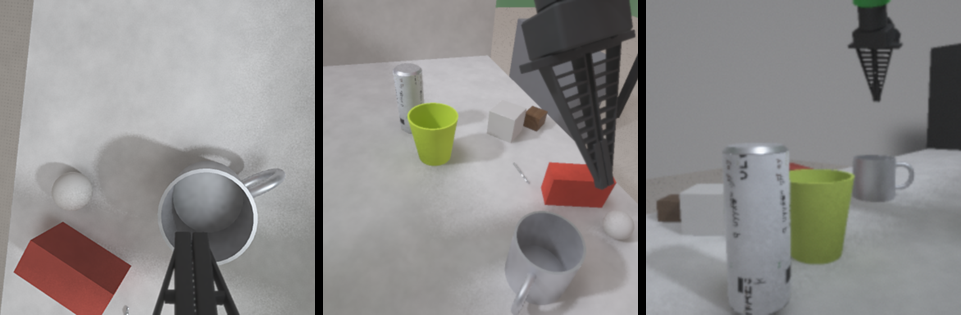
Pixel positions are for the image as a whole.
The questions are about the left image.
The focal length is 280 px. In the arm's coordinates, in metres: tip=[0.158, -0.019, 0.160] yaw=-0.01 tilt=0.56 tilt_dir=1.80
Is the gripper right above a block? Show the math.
Block: at (72, 270)
Where the gripper would land: (203, 177)
Error right in the picture: about -0.121 m
Error up in the picture: about -0.089 m
Picture right, in the arm's axes = (cos(yaw), sin(yaw)) = (cos(-0.01), sin(-0.01)) = (1.000, -0.010)
Picture up, in the arm's axes = (-sin(yaw), cos(yaw)) = (0.010, 1.000)
Move = error right * picture right + error up * picture up = -0.121 * (1.000, -0.010) + (-0.089) * (0.010, 1.000) = (-0.122, -0.088) m
Target = tip + move = (0.158, -0.019) + (-0.122, -0.088) = (0.036, -0.107) m
Length of the move = sqrt((-0.122)^2 + (-0.088)^2) = 0.150 m
Lined up (within 0.02 m)? 0.150 >= 0.02, so no
